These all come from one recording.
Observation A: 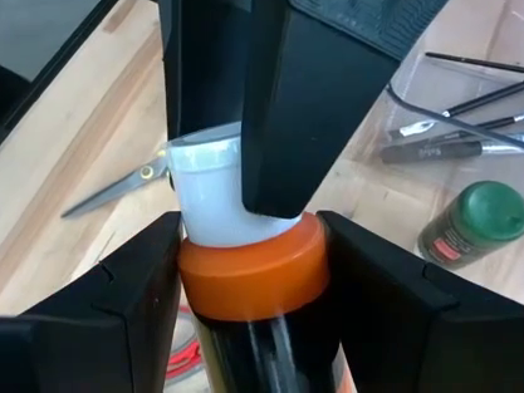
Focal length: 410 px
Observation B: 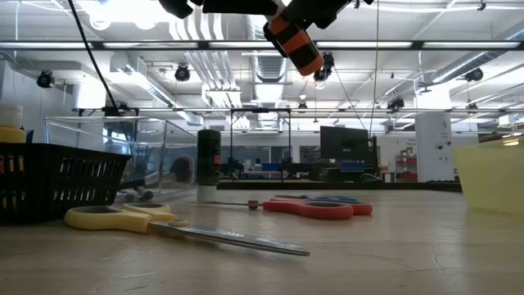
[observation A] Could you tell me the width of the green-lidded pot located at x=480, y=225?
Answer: 3.6 cm
